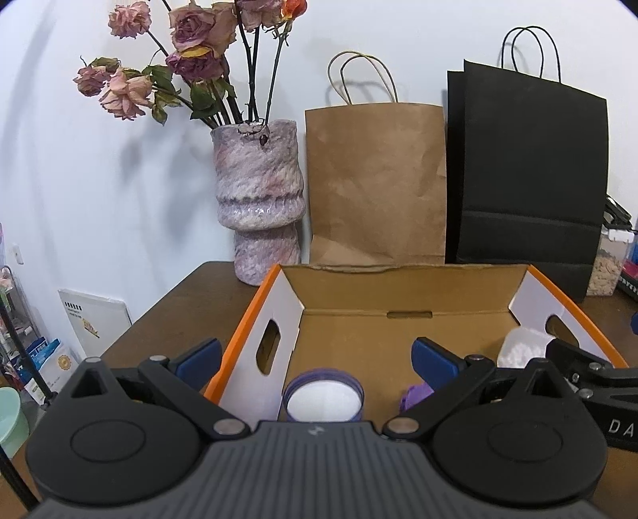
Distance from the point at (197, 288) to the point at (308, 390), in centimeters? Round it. Around 29 centimeters.
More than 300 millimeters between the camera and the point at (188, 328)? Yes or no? yes
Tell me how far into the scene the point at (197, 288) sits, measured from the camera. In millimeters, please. The camera is 456 millimeters from the point at (197, 288).
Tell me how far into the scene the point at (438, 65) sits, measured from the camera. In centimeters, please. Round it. 36 centimeters.
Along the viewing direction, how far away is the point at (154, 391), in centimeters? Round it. It's roughly 7 centimeters from the lens.
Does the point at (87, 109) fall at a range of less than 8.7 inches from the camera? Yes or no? no
